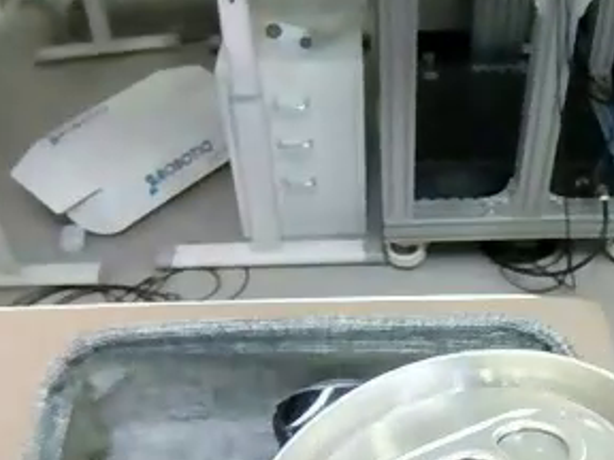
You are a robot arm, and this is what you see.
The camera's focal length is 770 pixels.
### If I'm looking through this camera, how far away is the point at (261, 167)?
5.0 feet

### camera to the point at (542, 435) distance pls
0.4 feet

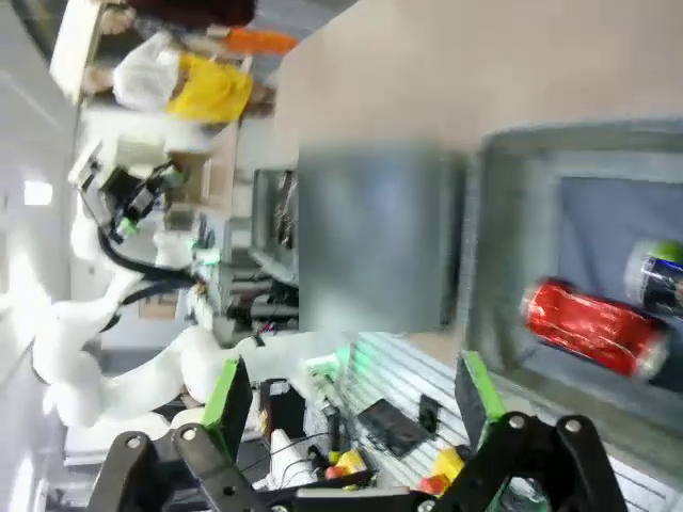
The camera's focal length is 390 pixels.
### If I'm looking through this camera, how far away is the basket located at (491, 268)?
1.1 feet

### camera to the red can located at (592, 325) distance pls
0.8 feet

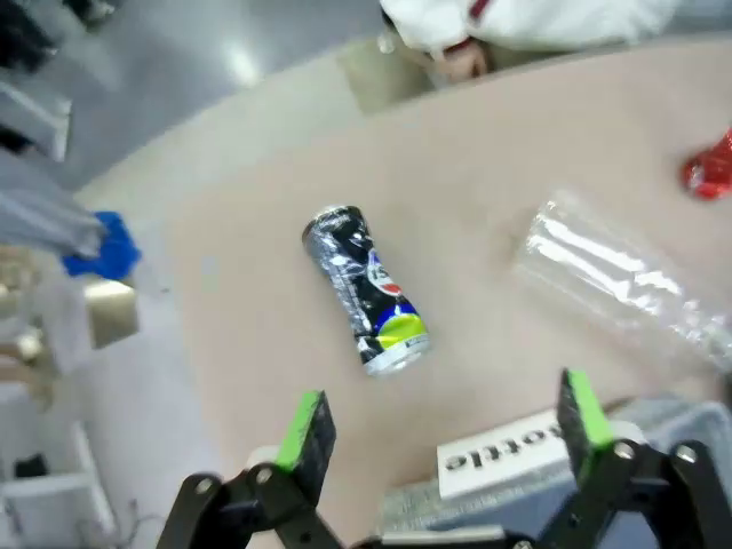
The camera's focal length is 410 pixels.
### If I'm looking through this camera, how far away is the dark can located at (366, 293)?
1.0 feet

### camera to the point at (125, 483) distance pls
4.0 feet

